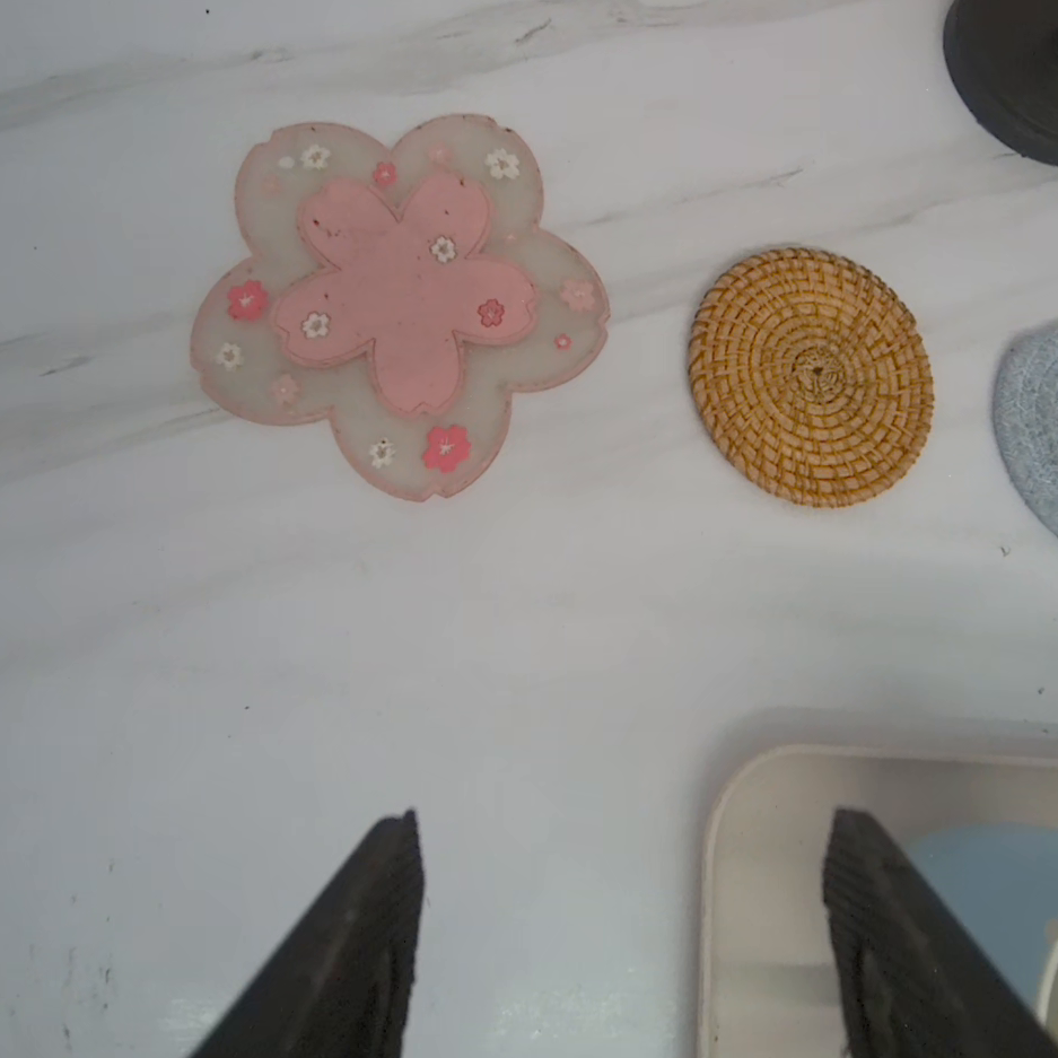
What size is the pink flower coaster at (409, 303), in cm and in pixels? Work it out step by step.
Physical size ≈ 14.6 cm
Edge pixels: (236, 203), (575, 375)
Apparent size = √((575 − 236)² + (375 − 203)²) = 380 px
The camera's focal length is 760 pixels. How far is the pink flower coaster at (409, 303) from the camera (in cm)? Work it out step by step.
Depth = focal length × physical size / apparent size = 760 × 14.6 / 380 = 29.2 cm
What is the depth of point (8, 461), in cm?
25.8
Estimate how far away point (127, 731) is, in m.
0.243
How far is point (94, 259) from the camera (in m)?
0.283
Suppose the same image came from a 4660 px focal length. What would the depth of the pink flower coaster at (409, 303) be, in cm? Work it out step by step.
Depth = focal length × physical size / apparent size = 4660 × 14.6 / 380 = 179.0 cm
